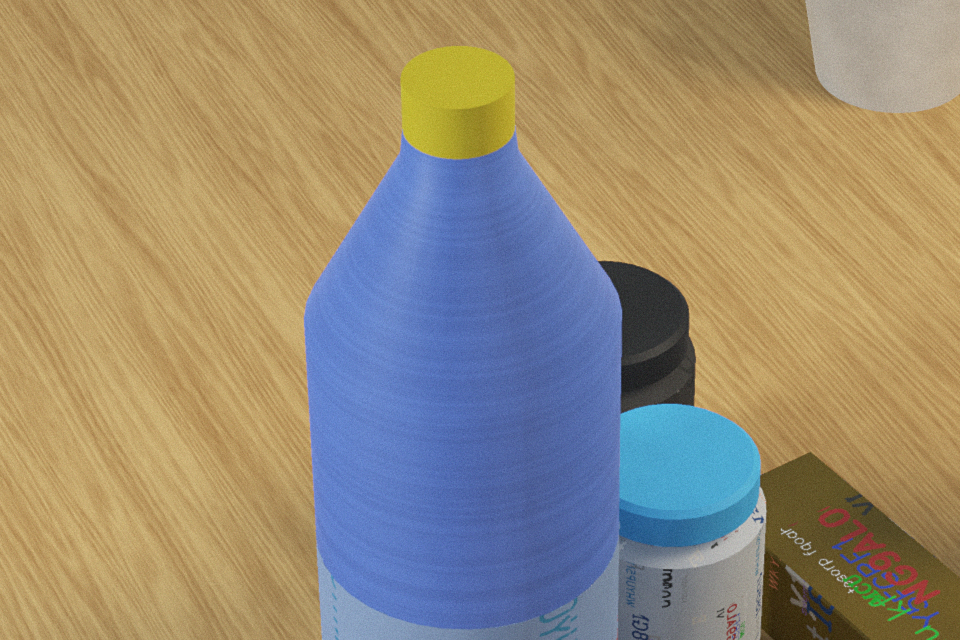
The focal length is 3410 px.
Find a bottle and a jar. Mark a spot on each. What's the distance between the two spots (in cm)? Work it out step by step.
Bottle: pixel (464, 389), depth ≈ 90.7 cm
Jar: pixel (689, 527), depth ≈ 104.1 cm
Offset in the image plane ≈ 8.1 cm
Depth offset = 104.1 − 90.7 = 13.4 cm
Distance = √(offset in the image plane² + depth offset²) = √(8.1² + 13.4²) = 15.7 cm
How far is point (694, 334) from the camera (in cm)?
131.3
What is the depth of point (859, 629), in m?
1.12
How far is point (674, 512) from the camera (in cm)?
103.8
